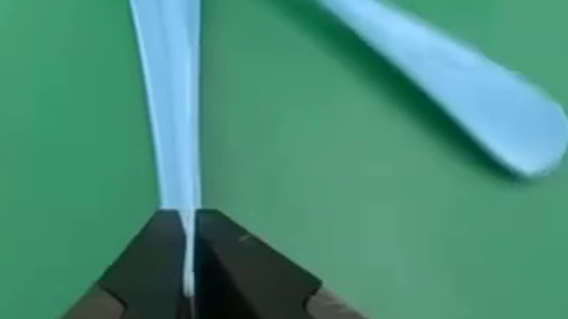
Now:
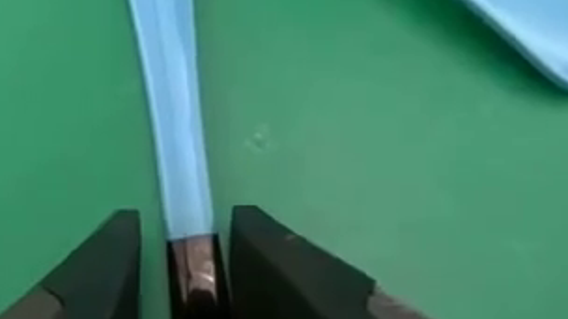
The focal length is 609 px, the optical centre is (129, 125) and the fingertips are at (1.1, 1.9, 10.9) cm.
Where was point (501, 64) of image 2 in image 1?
[461, 149]
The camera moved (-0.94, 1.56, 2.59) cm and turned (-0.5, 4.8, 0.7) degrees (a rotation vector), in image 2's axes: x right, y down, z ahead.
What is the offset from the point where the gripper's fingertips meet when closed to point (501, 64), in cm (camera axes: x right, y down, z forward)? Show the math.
Same point in image 1: (461, 149)
Lens distortion: small
Without the rotation = (461, 149) rotated by (0.5, -4.8, -0.7) degrees = (398, 139)
Disparity in x = 398 − 501 = -103 px
Pixels from centre = 398 − 129 = 269 px
Depth = (focal length × move right − pixels from centre × move ahead) ÷ disparity = (609 × (-0.94) − 269 × 2.59) ÷ (-103) = (-572.46 − 696.71) ÷ (-103) = -1269.17 ÷ (-103) = 12.3 cm
Right of the camera = (x − centre x) × depth ÷ focal length = (501 − 129) × 12.3 ÷ 609 = 7.5 cm
Down from the camera = (y − centre y) × depth ÷ focal length = (64 − 125) × 12.3 ÷ 609 = -1.2 cm
From the fingertips = (right, down, depth) − fingertips = (7.5, -1.2, 12.3) − (1.1, 1.9, 10.9) = (6.4, -3.1, 1.4) cm
Between the fingers? no
